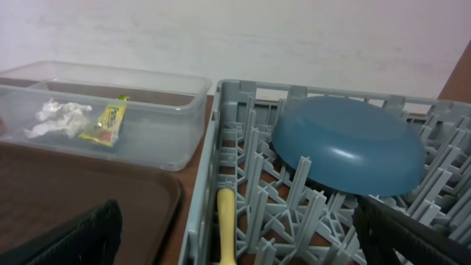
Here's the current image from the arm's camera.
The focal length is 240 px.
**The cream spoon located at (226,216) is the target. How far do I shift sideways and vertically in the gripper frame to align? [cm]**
left by 0.9 and down by 12.8

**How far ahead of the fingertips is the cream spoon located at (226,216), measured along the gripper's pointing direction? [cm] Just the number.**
13.2

